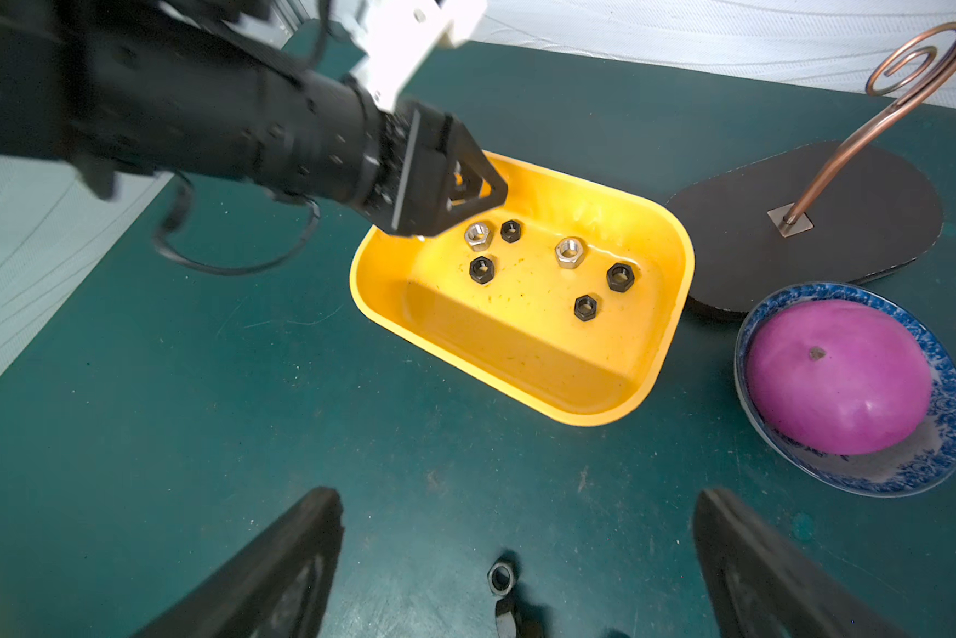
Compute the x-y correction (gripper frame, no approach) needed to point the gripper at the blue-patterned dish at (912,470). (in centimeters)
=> right 21.9 cm / down 7.9 cm
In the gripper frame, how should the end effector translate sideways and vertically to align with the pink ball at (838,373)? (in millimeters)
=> right 178 mm / down 34 mm
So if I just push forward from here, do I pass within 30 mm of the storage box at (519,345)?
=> no
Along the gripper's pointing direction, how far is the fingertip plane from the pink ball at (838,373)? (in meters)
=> about 0.102 m
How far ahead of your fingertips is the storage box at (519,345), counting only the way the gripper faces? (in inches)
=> about 8.1 in
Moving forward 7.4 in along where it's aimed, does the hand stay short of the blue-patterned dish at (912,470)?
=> no
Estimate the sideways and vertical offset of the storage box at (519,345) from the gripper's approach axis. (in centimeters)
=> right 0.9 cm / down 8.4 cm
